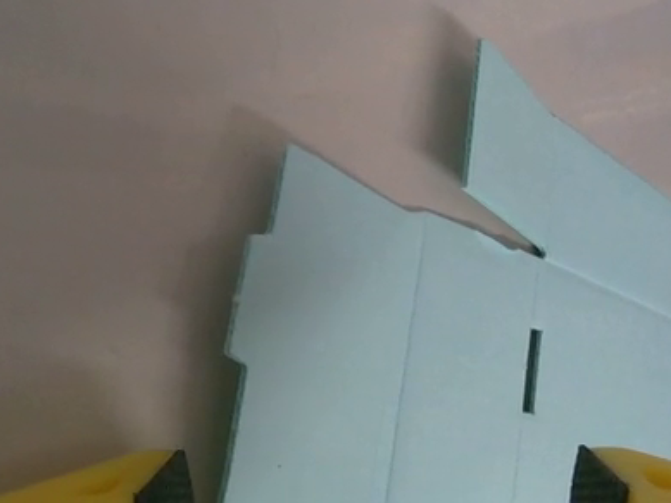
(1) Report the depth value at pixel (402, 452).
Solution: The camera sees pixel (402, 452) at a depth of 13.5 centimeters.
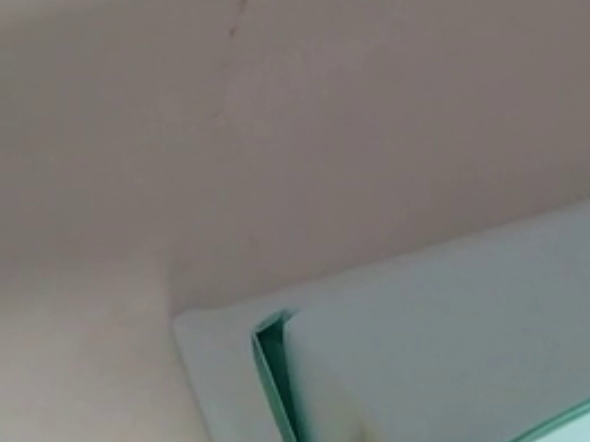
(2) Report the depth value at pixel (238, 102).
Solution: The camera sees pixel (238, 102) at a depth of 21.7 centimeters.
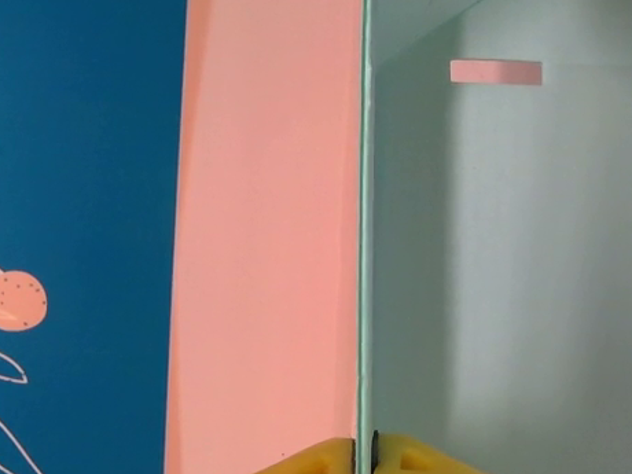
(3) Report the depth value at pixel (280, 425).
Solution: The camera sees pixel (280, 425) at a depth of 38.2 centimeters.
